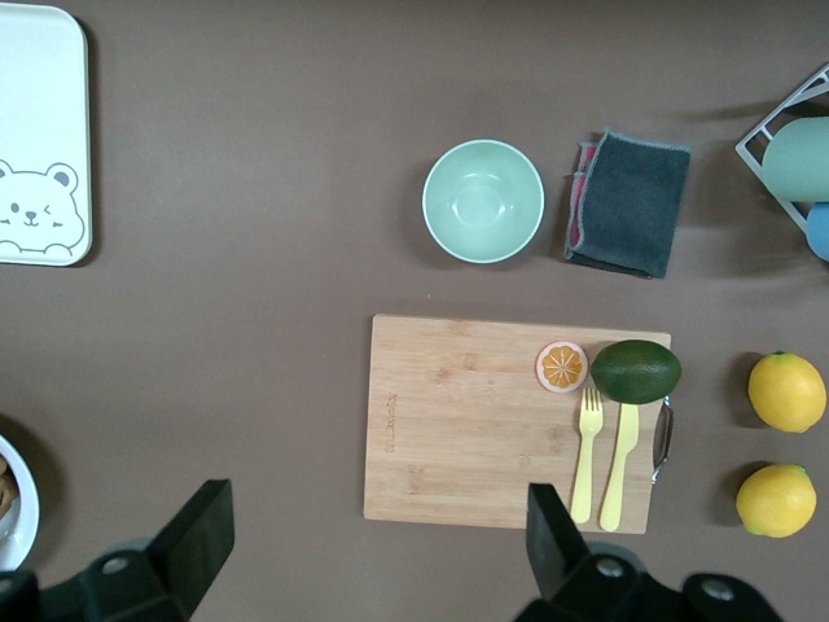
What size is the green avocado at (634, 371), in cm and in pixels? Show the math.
Actual span: about 8.7 cm
Endpoints: (590, 371), (680, 371)
Span in pixels = 680 - 590 = 90 px
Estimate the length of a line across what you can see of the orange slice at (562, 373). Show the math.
Actual span: about 5.6 cm
Endpoints: (562, 341), (562, 391)
Span in pixels = 391 - 341 = 50 px
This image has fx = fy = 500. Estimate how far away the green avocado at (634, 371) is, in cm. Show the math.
Depth = focal length * actual span / span in pixels = 500 * 8.7 / 90 = 48.3 cm
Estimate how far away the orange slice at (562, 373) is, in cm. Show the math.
Depth = focal length * actual span / span in pixels = 500 * 5.6 / 50 = 56.0 cm
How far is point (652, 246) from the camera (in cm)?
53.0
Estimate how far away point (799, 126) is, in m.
0.46
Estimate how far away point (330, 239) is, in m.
0.55
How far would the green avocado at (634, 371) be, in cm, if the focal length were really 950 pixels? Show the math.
Depth = focal length * actual span / span in pixels = 950 * 8.7 / 90 = 91.8 cm
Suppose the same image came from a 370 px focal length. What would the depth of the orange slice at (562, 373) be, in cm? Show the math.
Depth = focal length * actual span / span in pixels = 370 * 5.6 / 50 = 41.4 cm
